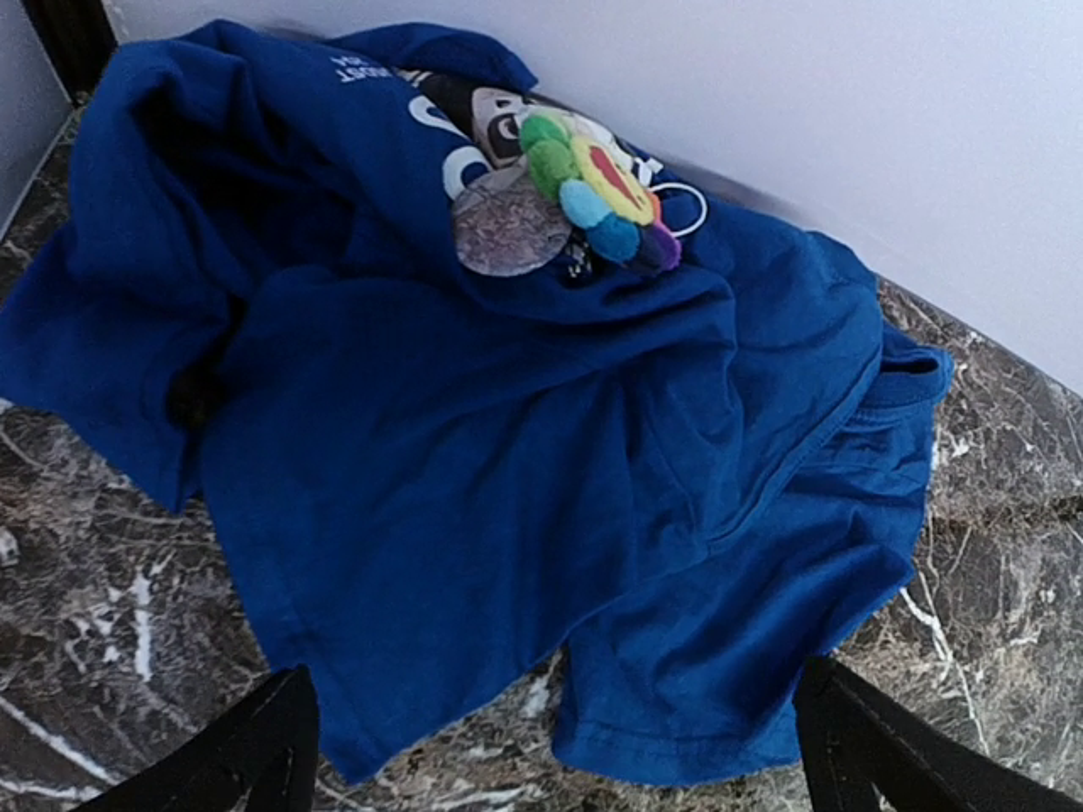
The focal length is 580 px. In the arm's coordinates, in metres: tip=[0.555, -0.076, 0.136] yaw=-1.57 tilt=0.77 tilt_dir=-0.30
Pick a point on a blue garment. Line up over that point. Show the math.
Blue garment: pixel (452, 466)
Spot straight below the gripper: (462, 649)
Error right in the image ~ -0.005 m
Error up in the image ~ 0.064 m
Image right, in the arm's axes = (cos(yaw), sin(yaw)) = (cos(-1.57), sin(-1.57)) = (0.001, -1.000)
Image up, in the arm's axes = (-sin(yaw), cos(yaw)) = (1.000, 0.001)
Move = error right * image right + error up * image up = -0.005 * (0.001, -1.000) + 0.064 * (1.000, 0.001) = (0.064, 0.005) m
Target = tip + move = (0.555, -0.076) + (0.064, 0.005) = (0.619, -0.071) m
Length of the move = sqrt(0.064**2 + 0.005**2) = 0.064 m
Lined up before moving (within 0.02 m)? 0.064 >= 0.02, so no
